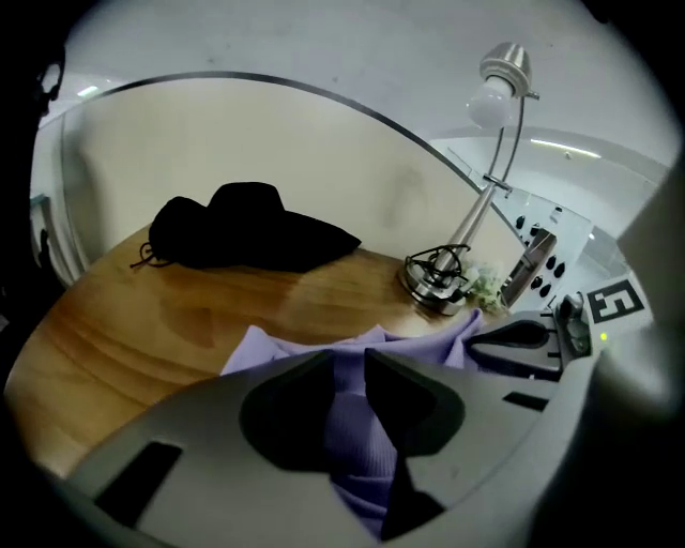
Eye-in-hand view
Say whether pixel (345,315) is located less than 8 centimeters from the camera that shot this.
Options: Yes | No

No

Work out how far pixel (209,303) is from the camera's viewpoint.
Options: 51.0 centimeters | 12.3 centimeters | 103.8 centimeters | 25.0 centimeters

12.3 centimeters

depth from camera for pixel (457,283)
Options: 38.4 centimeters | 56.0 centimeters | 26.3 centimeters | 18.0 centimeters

26.3 centimeters

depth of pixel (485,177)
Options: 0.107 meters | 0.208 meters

0.208 meters

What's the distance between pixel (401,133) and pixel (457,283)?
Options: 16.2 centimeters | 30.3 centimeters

30.3 centimeters

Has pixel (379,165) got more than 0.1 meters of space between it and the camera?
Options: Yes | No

Yes

